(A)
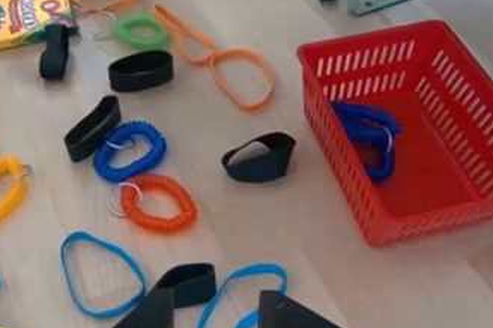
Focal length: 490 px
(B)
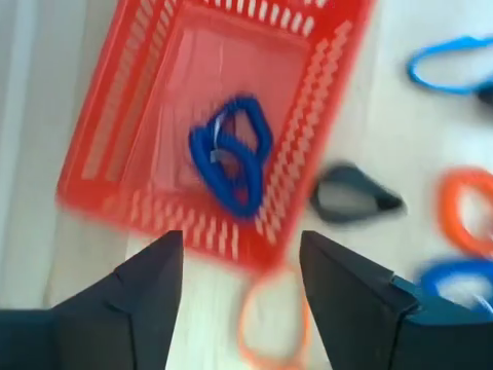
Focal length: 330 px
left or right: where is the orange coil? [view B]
Right
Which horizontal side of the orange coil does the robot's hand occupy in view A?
Right
